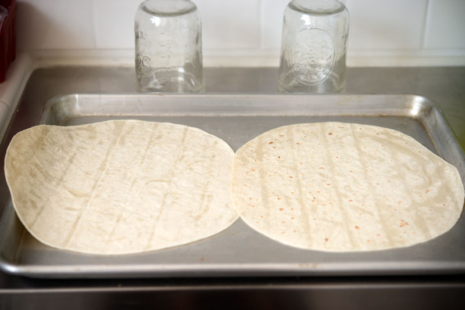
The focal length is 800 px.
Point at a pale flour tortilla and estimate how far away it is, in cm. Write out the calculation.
Pixel: (120, 184)
Edge pixels: (8, 183), (228, 188)
Apparent size = √((228 - 8)² + (188 - 183)²) = 220 px
Real size ≈ 22.5 cm
Distance from the camera = focal length × real size / apparent size = 800 × 22.5 / 220 = 81.8 cm
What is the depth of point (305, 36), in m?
0.948
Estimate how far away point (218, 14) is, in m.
1.003
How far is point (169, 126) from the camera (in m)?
0.910
